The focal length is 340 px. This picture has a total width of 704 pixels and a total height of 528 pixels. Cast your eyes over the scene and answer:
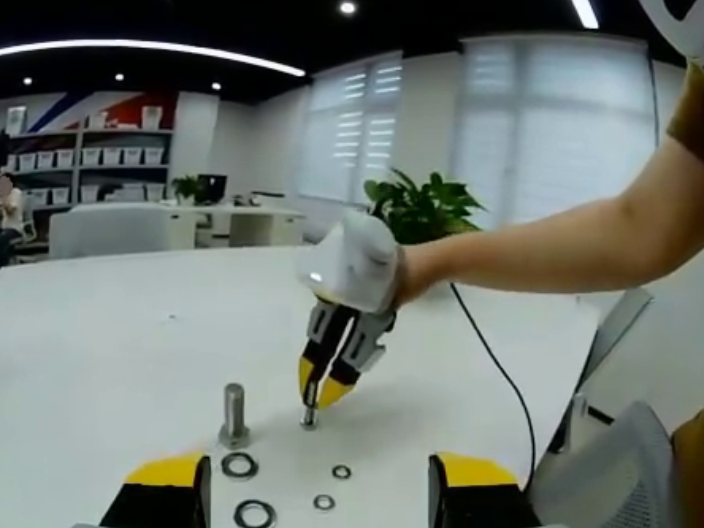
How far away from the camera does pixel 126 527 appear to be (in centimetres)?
4.7

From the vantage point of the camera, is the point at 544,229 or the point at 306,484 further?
the point at 544,229

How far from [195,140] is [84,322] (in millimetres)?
4391

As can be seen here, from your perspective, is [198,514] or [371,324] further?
[371,324]

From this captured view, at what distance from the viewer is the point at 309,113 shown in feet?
13.255

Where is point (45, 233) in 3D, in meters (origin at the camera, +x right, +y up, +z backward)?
(-3.495, 0.522, -2.676)

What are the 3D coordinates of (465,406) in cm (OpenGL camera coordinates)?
(17.1, -20.0, -43.7)

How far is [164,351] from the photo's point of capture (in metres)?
0.431

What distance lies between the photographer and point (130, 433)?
0.841 ft

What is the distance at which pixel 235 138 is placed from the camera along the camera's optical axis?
469.1cm

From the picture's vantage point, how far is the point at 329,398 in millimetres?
316

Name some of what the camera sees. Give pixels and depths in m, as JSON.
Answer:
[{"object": "small upright bolt", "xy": [308, 419], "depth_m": 0.339}]

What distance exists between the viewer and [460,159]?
8.349 feet

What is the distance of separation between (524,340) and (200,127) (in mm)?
4683

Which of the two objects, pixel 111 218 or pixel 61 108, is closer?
pixel 111 218

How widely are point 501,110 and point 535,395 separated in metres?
2.446

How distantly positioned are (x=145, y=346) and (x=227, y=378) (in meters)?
0.155

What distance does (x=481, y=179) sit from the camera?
95.37 inches
